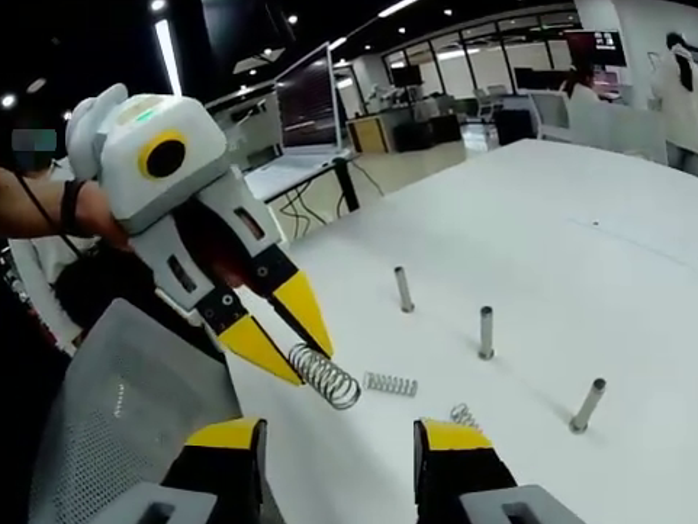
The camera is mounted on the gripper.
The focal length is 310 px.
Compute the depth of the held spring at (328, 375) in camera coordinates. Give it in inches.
5.3 in

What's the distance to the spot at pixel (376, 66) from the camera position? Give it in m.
5.400 m

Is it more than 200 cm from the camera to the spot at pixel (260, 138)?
yes

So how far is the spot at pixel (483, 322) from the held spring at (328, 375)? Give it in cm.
16.9 cm

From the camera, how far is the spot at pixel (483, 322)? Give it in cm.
24.6 cm

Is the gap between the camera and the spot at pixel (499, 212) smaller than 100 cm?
yes

